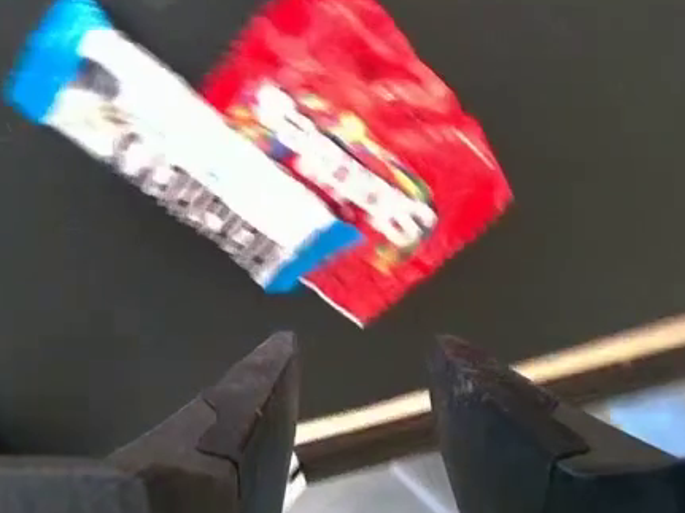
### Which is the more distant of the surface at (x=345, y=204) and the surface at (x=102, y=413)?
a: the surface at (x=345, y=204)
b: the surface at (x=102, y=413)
b

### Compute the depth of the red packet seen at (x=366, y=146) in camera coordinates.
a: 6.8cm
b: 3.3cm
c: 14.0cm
c

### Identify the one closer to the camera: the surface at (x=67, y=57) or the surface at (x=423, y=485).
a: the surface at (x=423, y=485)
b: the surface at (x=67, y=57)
b

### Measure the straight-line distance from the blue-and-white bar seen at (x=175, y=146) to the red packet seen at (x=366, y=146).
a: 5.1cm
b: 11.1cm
a

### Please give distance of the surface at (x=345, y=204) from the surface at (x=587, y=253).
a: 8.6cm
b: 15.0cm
a

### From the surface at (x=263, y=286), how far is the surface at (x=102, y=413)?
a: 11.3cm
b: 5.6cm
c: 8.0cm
c

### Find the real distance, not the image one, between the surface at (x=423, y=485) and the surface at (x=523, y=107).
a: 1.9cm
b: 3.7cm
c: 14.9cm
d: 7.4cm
c

